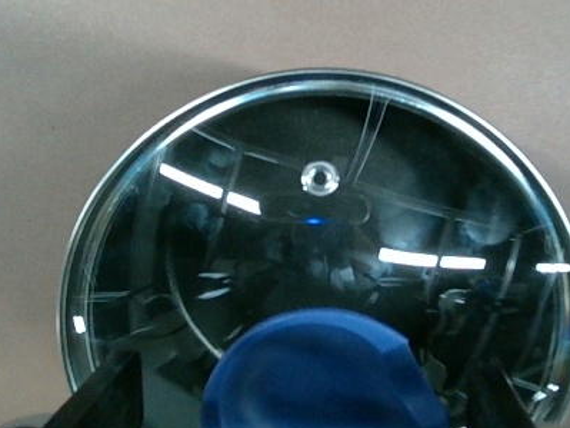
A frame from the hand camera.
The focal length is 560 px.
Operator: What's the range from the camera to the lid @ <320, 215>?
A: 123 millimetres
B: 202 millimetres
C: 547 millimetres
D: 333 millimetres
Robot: B: 202 millimetres
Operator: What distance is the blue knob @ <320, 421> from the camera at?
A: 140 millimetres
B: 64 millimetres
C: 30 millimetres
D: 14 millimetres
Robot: A: 140 millimetres
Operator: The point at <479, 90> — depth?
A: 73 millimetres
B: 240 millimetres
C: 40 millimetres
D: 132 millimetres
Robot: B: 240 millimetres
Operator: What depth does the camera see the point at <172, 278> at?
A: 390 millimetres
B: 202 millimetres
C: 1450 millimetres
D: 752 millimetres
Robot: B: 202 millimetres
